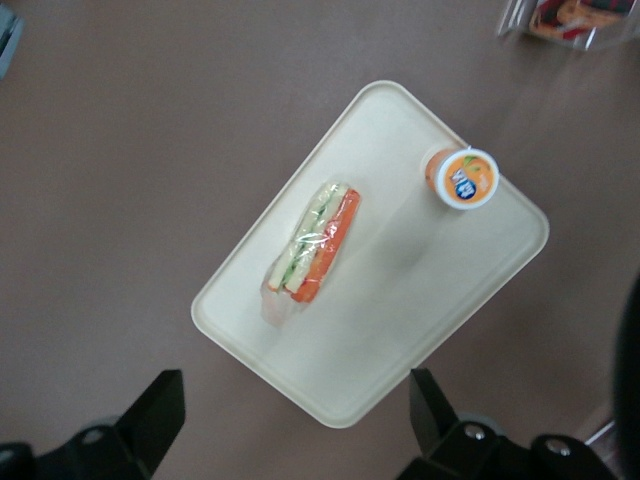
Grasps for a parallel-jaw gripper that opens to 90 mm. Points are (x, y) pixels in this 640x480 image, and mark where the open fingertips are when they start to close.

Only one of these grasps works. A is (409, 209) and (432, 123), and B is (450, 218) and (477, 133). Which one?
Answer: B

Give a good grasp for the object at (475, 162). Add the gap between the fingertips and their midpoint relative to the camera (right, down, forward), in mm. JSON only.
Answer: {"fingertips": [[442, 211], [476, 139]], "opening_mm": 75, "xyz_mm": [130, -62, 371]}

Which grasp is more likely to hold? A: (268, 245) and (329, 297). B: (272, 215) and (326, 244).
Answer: A

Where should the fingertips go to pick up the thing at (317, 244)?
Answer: [[266, 254], [329, 289]]

